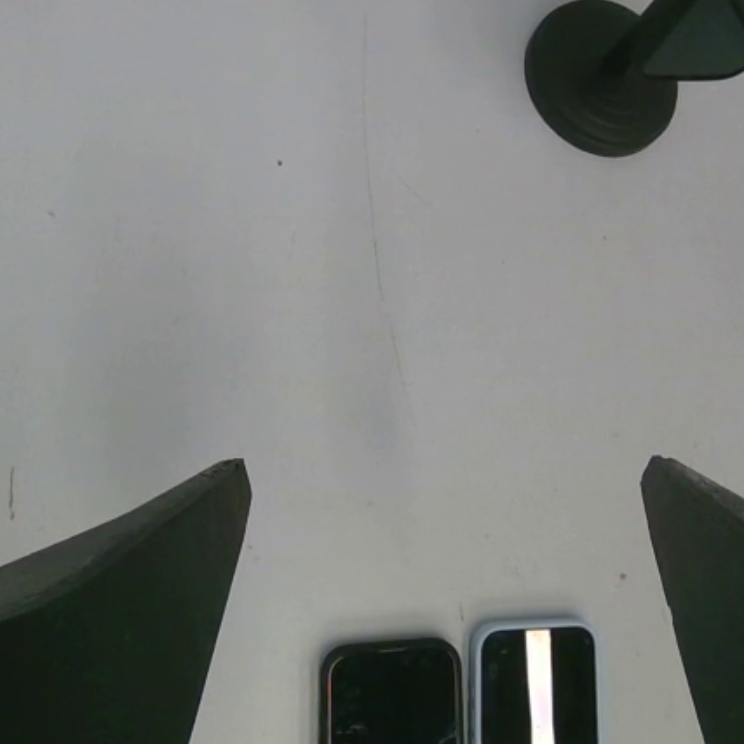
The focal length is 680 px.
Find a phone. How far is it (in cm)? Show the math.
Location: (394, 722)
Edges: (323, 716), (462, 716)
Size in the image = 462 − 323 = 139 px
Physical size ≈ 7.4 cm
Distance = focal length × physical size ÷ size in the image = 680 × 7.4 ÷ 139 = 36.2 cm
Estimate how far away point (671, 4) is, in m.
0.331
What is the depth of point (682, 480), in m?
0.126
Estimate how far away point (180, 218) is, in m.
0.375
